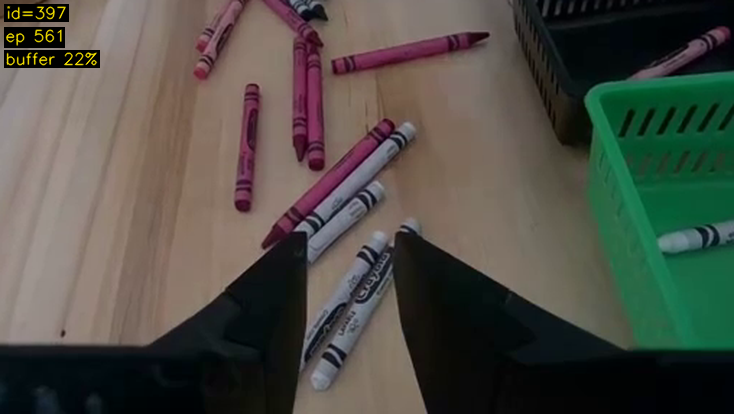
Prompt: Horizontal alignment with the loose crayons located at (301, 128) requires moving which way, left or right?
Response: left

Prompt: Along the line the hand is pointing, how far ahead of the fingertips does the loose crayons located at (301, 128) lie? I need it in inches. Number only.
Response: 5.8

